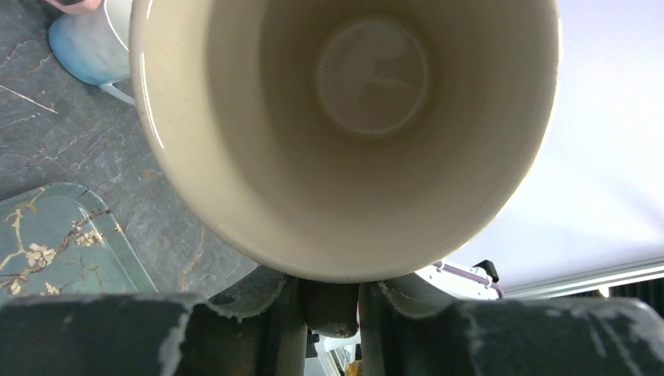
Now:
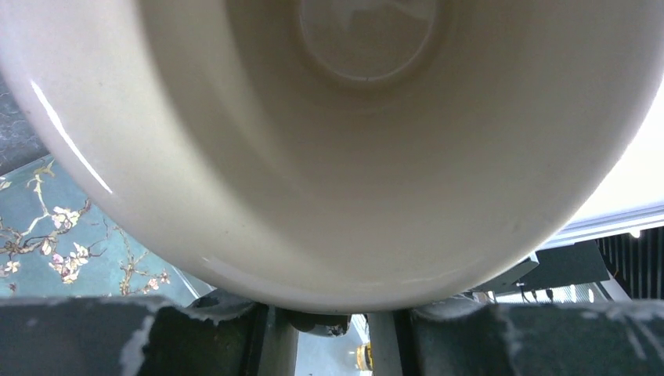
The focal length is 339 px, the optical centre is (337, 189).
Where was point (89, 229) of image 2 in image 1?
[64, 268]
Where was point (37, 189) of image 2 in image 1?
[15, 224]
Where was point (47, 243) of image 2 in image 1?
[17, 281]
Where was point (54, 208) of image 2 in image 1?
[30, 245]
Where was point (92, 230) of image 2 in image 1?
[66, 270]
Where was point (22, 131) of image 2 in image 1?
[10, 165]
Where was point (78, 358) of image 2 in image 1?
on the gripper
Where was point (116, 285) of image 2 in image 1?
hidden
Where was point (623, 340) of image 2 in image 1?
on the gripper
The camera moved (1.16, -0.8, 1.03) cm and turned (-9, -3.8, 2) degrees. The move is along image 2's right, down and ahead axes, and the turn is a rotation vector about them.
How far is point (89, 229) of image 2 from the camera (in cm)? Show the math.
In image 1: (64, 268)
Lens distortion: small
Corrected for the turn = (64, 268) rotated by (9, 3.8, -2) degrees = (107, 219)
Parallax in x = 107 - 89 = 18 px
Pixels from centre = 107 - 337 = -230 px
Depth = (focal length * move right - pixels from centre * move ahead) / parallax = (339 * 1.16 - (-230) * 1.03) / 18 = (393.24 - (-236.9)) / 18 = 630.14 / 18 = 35.0 cm
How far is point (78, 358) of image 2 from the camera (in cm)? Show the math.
In image 1: it moves with the camera, so can't triangulate
Depth ~ 3.0 cm
